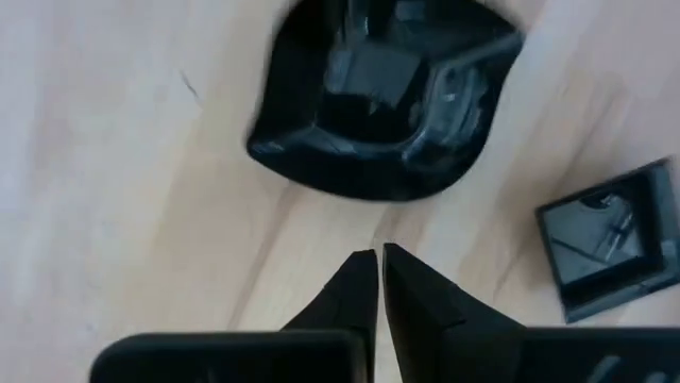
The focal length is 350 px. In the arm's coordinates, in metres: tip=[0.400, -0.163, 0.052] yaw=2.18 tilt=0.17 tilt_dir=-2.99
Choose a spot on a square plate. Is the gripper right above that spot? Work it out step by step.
Square plate: at (610, 250)
Spot straight below the gripper: (359, 221)
Gap right in the image ≈ 0.105 m
Gap up in the image ≈ -0.011 m
Image right, in the arm's axes = (cos(yaw), sin(yaw)) = (cos(2.18), sin(2.18)) = (-0.572, 0.820)
Image up, in the arm's axes = (-sin(yaw), cos(yaw)) = (-0.820, -0.572)
Move = gap right · image right + gap up · image up = 0.105 · (-0.572, 0.820) + (-0.011) · (-0.820, -0.572) = (-0.051, 0.092) m
Target = tip + move = (0.400, -0.163) + (-0.051, 0.092) = (0.349, -0.071) m
Length of the move = √((-0.051)² + 0.092²) = 0.105 m
Lined up (within 0.02 m)? 0.105 ≥ 0.02, so no
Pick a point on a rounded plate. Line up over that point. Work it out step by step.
Rounded plate: at (388, 101)
Spot straight below the gripper: (359, 221)
Gap right in the image ≈ 0.009 m
Gap up in the image ≈ 0.050 m
Image right, in the arm's axes = (cos(yaw), sin(yaw)) = (cos(2.18), sin(2.18)) = (-0.572, 0.820)
Image up, in the arm's axes = (-sin(yaw), cos(yaw)) = (-0.820, -0.572)
Move = gap right · image right + gap up · image up = 0.009 · (-0.572, 0.820) + 0.050 · (-0.820, -0.572) = (-0.046, -0.021) m
Target = tip + move = (0.400, -0.163) + (-0.046, -0.021) = (0.354, -0.184) m
Length of the move = √((-0.046)² + (-0.021)²) = 0.051 m
Lined up before the move (within 0.02 m)? 0.051 ≥ 0.02, so no
